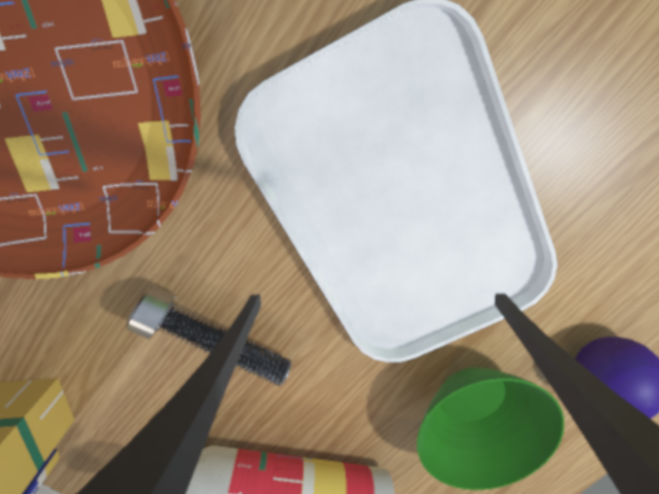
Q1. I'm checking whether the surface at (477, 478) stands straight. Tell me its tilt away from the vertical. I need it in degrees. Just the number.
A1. 25

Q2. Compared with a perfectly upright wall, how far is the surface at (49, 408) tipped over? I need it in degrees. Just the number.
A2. 0

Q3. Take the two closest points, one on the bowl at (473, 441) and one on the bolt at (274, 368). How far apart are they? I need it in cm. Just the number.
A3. 9.4

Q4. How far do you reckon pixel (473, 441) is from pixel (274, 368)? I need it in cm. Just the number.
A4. 16.8

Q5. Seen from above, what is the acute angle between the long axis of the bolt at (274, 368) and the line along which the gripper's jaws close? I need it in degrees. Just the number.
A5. 33

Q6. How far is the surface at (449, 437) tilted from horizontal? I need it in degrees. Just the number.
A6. 56

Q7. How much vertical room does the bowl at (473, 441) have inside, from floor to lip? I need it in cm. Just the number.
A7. 4.0

